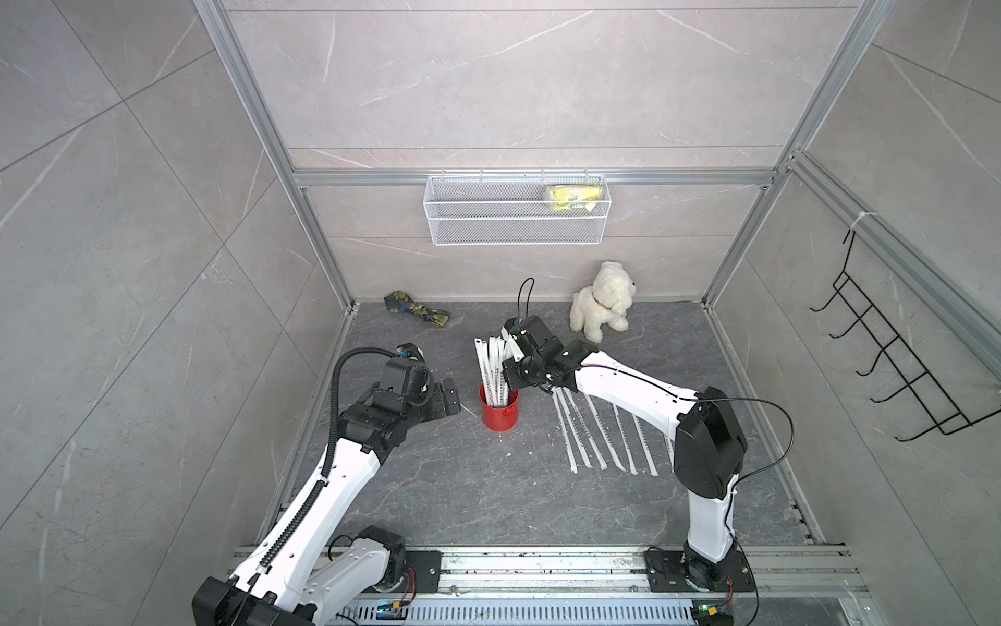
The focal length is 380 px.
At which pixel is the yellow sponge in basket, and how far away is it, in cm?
(564, 199), 86.7 cm
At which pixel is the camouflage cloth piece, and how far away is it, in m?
(400, 301), 1.179 m
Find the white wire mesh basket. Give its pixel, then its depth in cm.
(542, 205), 91.8 cm
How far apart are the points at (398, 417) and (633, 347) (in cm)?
77.9
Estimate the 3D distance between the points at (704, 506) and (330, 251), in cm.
110.3
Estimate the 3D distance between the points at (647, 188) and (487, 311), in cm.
57.0
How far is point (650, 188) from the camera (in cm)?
97.9
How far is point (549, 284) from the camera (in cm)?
121.5
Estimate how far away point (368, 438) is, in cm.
50.7
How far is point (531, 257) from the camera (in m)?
1.15
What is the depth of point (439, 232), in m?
0.99
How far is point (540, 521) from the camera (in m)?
0.81
